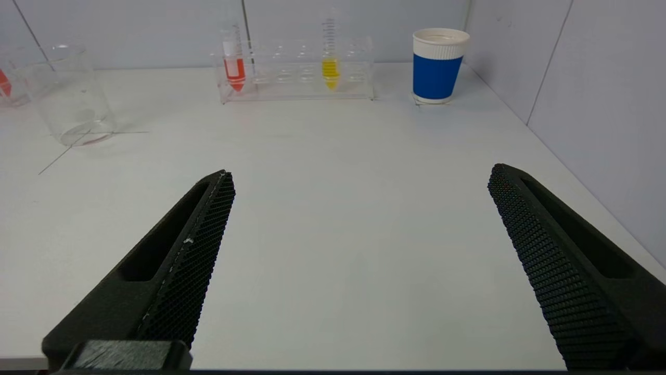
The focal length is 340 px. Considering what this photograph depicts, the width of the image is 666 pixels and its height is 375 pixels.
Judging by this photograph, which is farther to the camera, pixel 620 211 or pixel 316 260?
pixel 620 211

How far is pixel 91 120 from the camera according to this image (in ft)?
1.396

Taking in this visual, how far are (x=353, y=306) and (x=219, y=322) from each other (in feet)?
0.309

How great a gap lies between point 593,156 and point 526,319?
203mm

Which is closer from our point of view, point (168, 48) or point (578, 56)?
point (578, 56)

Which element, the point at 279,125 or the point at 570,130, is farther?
the point at 279,125

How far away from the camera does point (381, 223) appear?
0.308 metres

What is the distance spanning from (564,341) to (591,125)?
1.109 ft

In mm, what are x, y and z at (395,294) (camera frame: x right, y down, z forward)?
(44, 76, 249)

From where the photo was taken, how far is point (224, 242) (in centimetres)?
29.4

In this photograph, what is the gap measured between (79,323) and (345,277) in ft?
0.688

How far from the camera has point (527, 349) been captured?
0.706 feet

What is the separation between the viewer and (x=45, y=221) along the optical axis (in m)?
0.320

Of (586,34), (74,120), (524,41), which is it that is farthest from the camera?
(524,41)

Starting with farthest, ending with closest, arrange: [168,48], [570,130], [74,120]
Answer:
[168,48] > [74,120] > [570,130]

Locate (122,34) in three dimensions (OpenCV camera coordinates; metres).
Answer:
(-0.397, -0.294, 0.626)

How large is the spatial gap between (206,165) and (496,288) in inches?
12.49

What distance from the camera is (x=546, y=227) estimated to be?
90 millimetres

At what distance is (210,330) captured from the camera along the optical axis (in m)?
0.230

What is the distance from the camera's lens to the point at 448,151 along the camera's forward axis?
0.402m

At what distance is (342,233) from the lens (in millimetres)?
300

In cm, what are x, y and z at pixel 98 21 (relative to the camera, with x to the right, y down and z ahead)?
(-43.1, -30.9, 61.1)

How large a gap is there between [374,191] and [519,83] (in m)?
0.285
